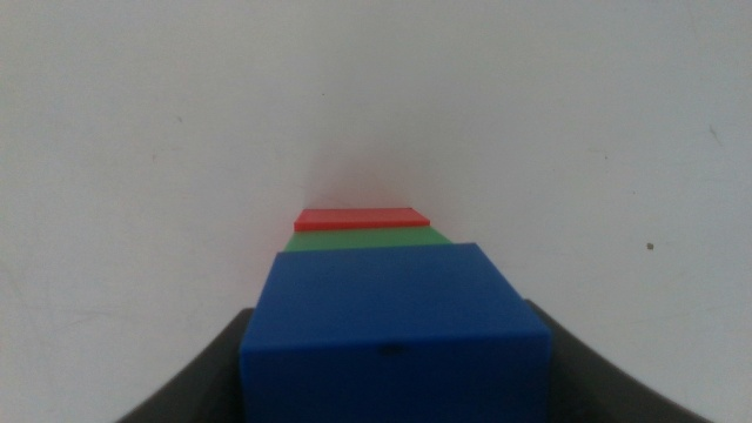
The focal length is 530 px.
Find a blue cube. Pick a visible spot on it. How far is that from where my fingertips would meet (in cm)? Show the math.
Where the fingertips would meet: at (398, 342), depth ≈ 11.9 cm
Blue cube: at (395, 329), depth ≈ 9.3 cm
Ahead = object depth - fingertip depth = 9.3 - 11.9 = -2.6 cm
Right of the fingertips ≈ -0.1 cm
Down from the fingertips ≈ -0.8 cm
Total distance = √(ahead² + right² + down²) = √((-2.6)² + (-0.1)² + (-0.8)²) = 2.7 cm
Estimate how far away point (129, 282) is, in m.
0.235
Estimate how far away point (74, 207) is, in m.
0.231
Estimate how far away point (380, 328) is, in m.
0.093
